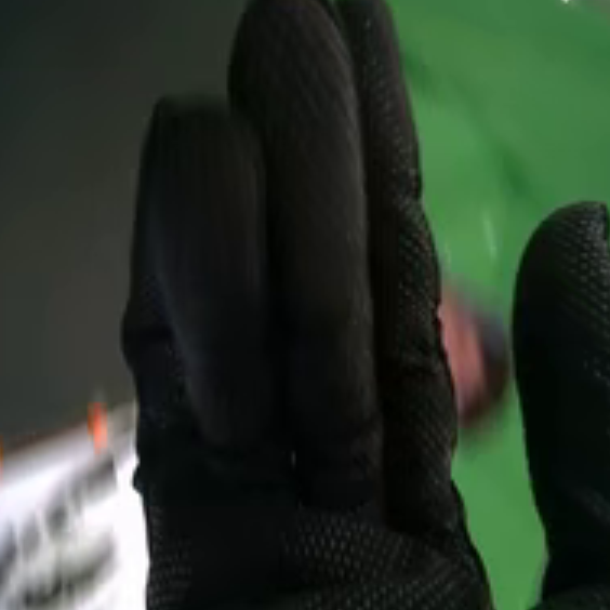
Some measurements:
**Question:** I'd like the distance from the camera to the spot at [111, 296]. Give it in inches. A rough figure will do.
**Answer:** 9in

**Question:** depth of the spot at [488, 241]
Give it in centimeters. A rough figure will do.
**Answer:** 113cm

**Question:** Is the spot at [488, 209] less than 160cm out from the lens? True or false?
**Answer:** true

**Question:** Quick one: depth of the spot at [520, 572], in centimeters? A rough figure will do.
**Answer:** 106cm

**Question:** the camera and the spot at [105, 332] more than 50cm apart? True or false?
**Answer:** false

